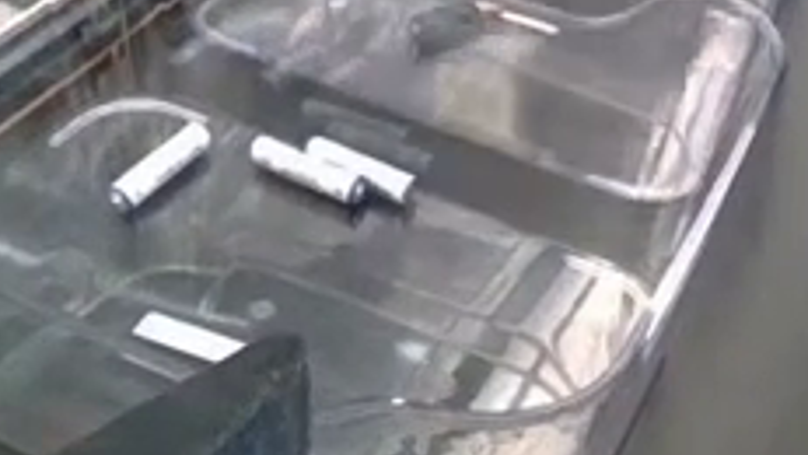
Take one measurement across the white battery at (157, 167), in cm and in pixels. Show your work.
True size ≈ 4.0 cm
Edges: (115, 204), (203, 129)
Apparent size = √((203 − 115)² + (204 − 129)²) = 116 px
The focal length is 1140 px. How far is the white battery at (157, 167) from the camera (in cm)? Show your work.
Distance = focal length × true size ÷ apparent size = 1140 × 4.0 ÷ 116 = 39.3 cm
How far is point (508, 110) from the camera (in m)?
0.425
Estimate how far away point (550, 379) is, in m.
0.329
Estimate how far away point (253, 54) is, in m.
0.437
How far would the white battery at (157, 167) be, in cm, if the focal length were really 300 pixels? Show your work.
Distance = focal length × true size ÷ apparent size = 300 × 4.0 ÷ 116 = 10.3 cm
